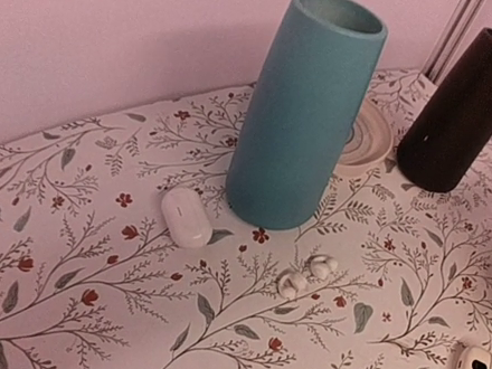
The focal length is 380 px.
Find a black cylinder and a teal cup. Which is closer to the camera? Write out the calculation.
Black cylinder: at (467, 107), depth ~ 37.6 cm
Teal cup: at (323, 56), depth ~ 22.7 cm
Depths: 22.7 < 37.6
Closer: teal cup
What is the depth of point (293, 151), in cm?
29.2
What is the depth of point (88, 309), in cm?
28.5
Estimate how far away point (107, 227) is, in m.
0.331
